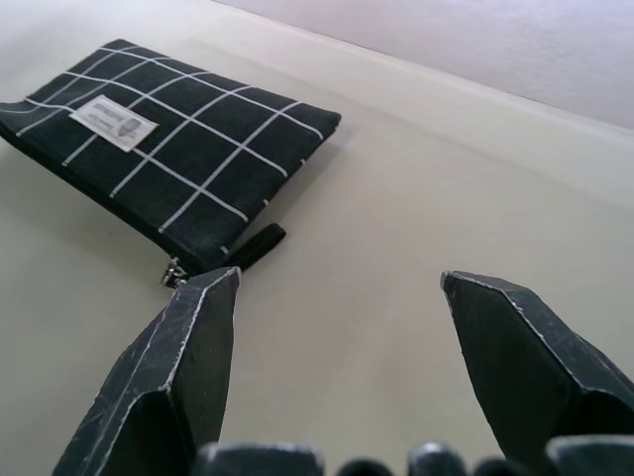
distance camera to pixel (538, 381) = 2.5 inches
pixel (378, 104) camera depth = 10.2 inches
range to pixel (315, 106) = 10.4 inches
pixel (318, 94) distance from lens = 10.7 inches
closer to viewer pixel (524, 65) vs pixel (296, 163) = Pixel (296, 163)
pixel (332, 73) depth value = 11.1 inches
